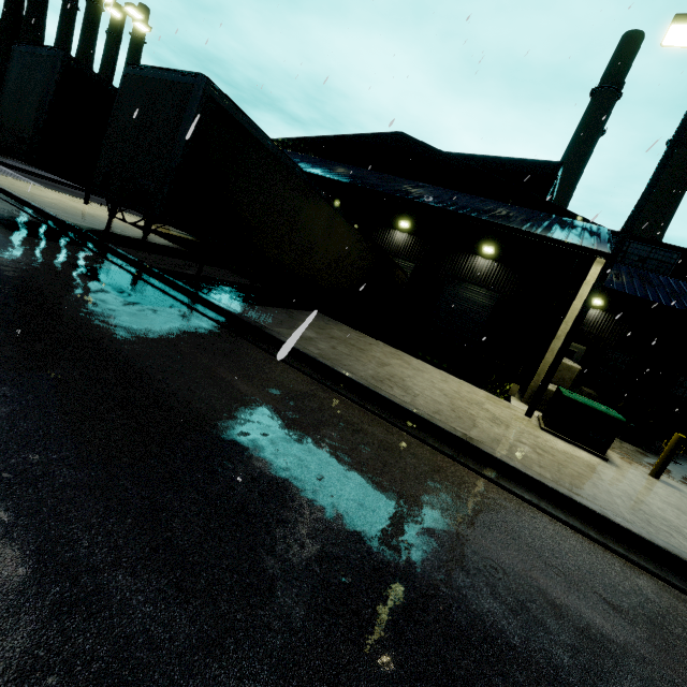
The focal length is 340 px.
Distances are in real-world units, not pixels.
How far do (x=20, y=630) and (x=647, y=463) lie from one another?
13888mm

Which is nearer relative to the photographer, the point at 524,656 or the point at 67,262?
the point at 524,656

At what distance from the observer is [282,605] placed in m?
2.36

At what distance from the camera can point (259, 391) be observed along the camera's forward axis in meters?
5.42

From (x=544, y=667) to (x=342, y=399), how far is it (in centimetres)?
430

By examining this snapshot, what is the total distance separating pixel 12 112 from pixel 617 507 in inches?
641

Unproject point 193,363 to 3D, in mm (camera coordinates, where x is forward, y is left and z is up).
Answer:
(5508, 2401, -318)

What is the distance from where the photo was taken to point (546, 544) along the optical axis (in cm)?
430

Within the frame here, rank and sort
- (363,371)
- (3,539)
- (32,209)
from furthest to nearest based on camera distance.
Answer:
(32,209), (363,371), (3,539)

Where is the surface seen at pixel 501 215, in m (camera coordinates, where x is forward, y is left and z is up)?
(14.36, -6.62, 5.36)

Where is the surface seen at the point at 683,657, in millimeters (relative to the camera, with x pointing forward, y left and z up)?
(3314, -3278, -3030)

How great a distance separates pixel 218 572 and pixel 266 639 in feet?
1.78

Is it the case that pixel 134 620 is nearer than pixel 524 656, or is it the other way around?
pixel 134 620

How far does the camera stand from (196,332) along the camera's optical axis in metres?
6.95

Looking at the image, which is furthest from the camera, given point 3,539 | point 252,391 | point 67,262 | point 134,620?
point 67,262

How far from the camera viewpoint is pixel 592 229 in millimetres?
15000

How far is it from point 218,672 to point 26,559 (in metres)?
1.33

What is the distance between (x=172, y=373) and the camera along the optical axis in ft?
16.2

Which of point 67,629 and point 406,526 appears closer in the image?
point 67,629

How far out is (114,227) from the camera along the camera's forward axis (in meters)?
14.9

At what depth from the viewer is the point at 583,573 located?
13.1 ft

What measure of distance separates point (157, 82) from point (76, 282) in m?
4.42

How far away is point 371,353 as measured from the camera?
9844 mm
